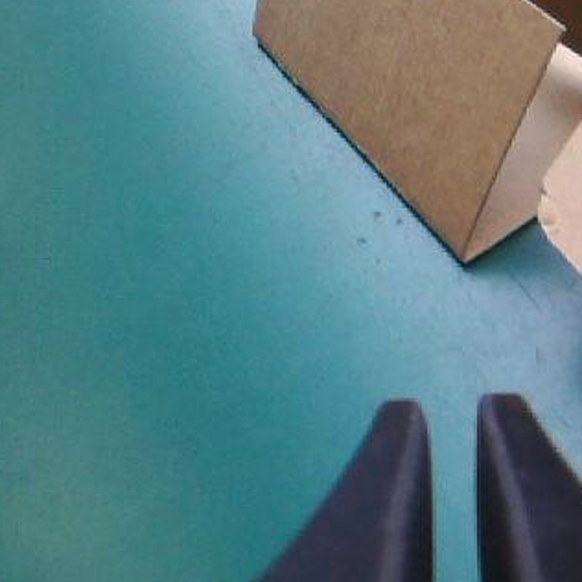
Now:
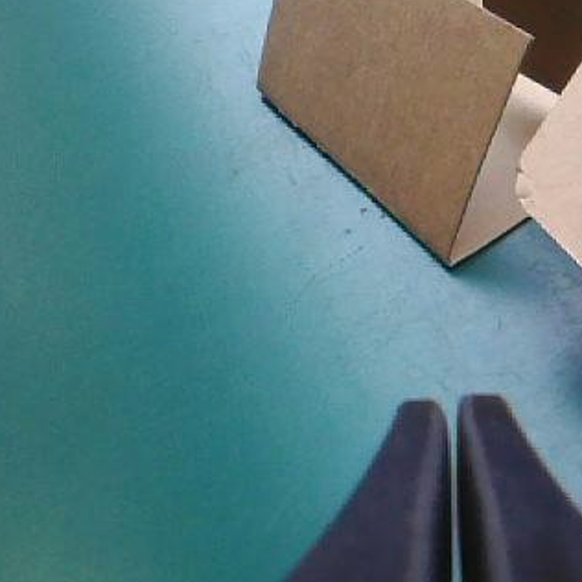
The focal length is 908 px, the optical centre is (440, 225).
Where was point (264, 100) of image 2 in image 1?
[260, 48]
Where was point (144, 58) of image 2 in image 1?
out of view
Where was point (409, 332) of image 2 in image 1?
[423, 334]
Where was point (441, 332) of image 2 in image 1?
[457, 335]
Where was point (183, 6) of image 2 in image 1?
out of view
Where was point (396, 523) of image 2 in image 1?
on the gripper
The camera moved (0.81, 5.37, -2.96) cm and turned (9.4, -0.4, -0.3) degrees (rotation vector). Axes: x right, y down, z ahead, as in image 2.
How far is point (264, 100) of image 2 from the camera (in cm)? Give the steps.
In image 1: (260, 48)
Lens distortion: small
With the camera's turn undone = (260, 48) rotated by (-9.4, 0.4, 0.3) degrees = (270, 198)
Parallax in y = 198 - 100 = 98 px
Pixels from centre = 198 - 225 = -27 px
Depth = (focal length * move down - pixels from centre * move ahead) / parallax = (908 * 5.37 - (-27) * (-2.96)) / 98 = (4875.96 - 79.92) / 98 = 4796.04 / 98 = 48.9 cm
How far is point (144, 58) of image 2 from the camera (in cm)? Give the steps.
In image 1: out of view, so can't triangulate
Estimated depth: about 54.3 cm
